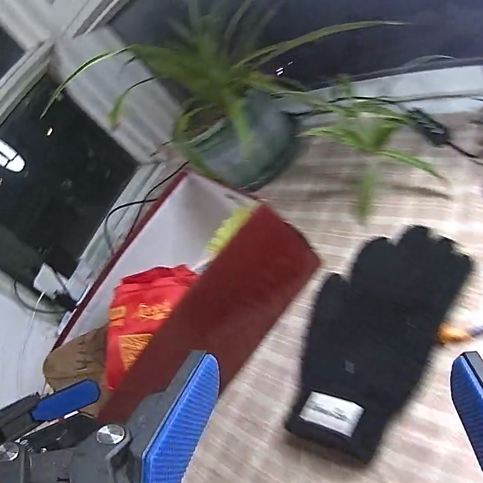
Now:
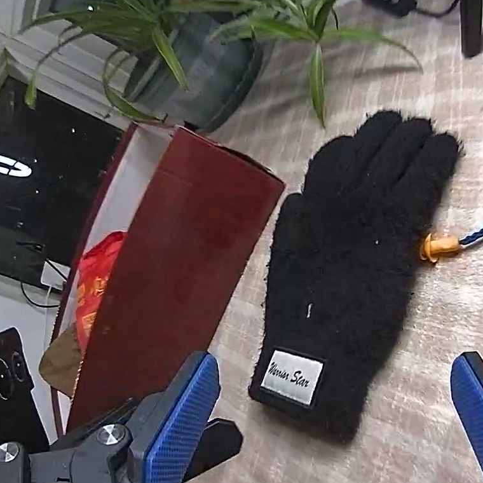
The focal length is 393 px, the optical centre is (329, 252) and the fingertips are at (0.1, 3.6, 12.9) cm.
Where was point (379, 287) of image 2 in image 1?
[400, 355]
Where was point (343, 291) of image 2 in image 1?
[372, 354]
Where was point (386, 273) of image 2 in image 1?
[407, 346]
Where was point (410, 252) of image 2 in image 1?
[427, 334]
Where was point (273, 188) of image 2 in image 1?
[310, 263]
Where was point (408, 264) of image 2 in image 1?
[424, 342]
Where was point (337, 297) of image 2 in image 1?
[367, 358]
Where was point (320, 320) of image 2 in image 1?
[352, 373]
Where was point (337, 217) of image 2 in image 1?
[373, 300]
